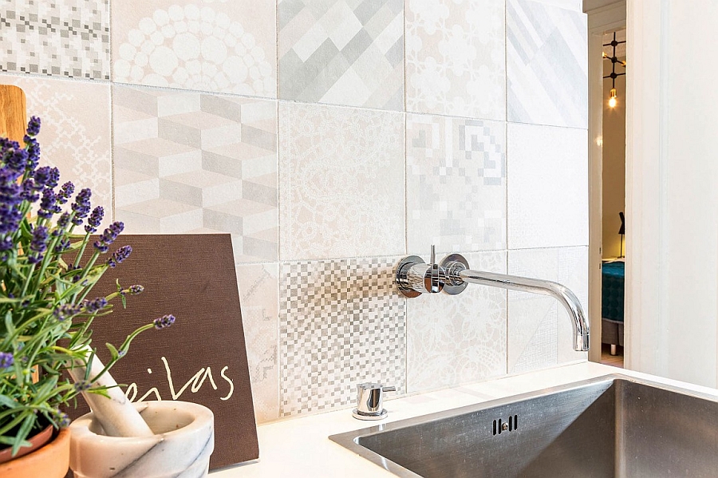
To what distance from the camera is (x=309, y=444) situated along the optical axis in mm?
906

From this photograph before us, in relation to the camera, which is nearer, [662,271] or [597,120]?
[662,271]

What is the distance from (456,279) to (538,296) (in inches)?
12.5

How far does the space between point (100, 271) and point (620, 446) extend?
1093 millimetres

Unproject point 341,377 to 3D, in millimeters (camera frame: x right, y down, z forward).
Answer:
(-31, 240, 1071)

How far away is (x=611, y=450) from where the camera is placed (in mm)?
1224

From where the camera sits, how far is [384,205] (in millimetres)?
1103

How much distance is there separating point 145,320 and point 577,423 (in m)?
0.84

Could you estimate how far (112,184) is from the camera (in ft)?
2.80

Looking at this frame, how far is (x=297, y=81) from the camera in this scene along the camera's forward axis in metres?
1.00

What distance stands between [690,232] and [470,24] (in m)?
0.79

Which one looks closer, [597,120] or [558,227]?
[558,227]

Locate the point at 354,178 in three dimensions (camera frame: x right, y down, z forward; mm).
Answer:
(-8, -105, 1067)

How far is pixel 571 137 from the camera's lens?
4.52 feet

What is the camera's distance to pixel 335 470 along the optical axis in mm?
809

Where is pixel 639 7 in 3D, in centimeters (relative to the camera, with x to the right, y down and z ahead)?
(71, -58, 156)

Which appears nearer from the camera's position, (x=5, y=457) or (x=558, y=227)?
(x=5, y=457)

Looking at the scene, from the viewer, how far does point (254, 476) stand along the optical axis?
80 cm

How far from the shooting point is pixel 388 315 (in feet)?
3.67

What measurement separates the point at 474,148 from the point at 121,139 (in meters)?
0.66

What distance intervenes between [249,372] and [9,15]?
0.57 metres

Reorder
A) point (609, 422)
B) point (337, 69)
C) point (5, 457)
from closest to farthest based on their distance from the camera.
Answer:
point (5, 457), point (337, 69), point (609, 422)

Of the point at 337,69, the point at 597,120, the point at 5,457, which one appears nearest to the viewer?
the point at 5,457
